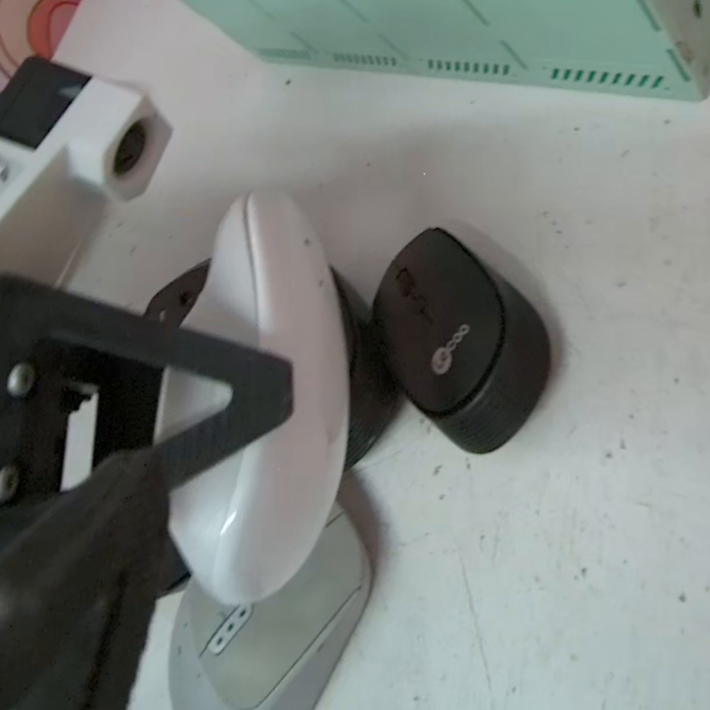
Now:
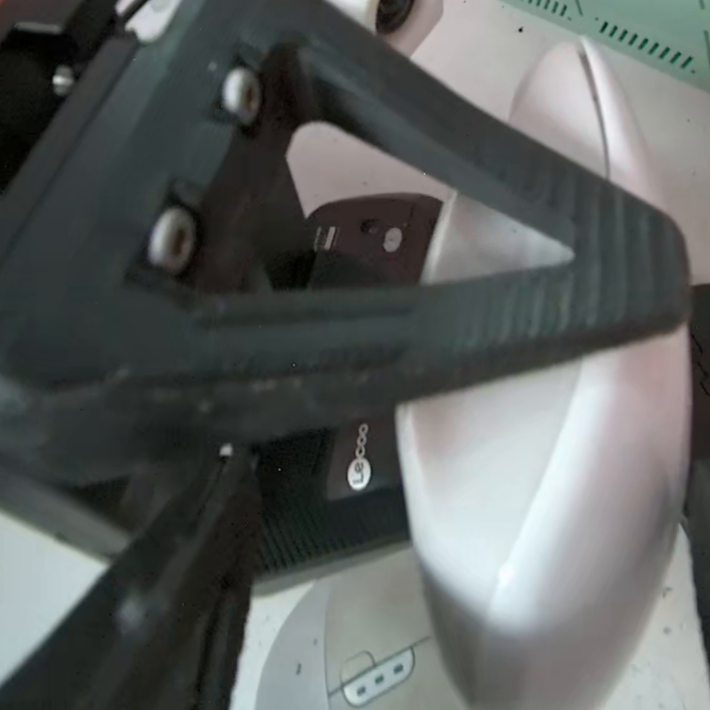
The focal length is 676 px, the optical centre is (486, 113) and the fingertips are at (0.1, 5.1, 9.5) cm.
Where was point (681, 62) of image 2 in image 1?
[391, 63]
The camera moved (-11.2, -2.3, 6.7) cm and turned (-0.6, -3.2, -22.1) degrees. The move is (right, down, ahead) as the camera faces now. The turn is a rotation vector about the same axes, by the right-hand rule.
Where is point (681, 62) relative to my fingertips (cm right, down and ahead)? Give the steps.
Match in image 1: (391, 63)
Lens distortion: small
With the camera's turn undone = (391, 63) rotated by (0.6, 3.2, 22.1) degrees = (455, 32)
Shift in x = 455 - 681 = -226 px
Pixels from centre = 455 - 486 = -31 px
Depth = (focal length × move right - pixels from centre × move ahead) / shift = (676 × (-11.2) - (-31) × 6.7) / (-226) = (-7571.2 - (-207.7)) / (-226) = -7363.5 / (-226) = 32.6 cm
Right of the camera ≈ 9.4 cm
Down from the camera ≈ -2.3 cm
Offset = (right, down, depth) - fingertips = (9.4, -2.3, 32.6) - (0.1, 5.1, 9.5) = (9.3, -7.4, 23.1) cm
If I closed now, would that point be between the fingertips? no
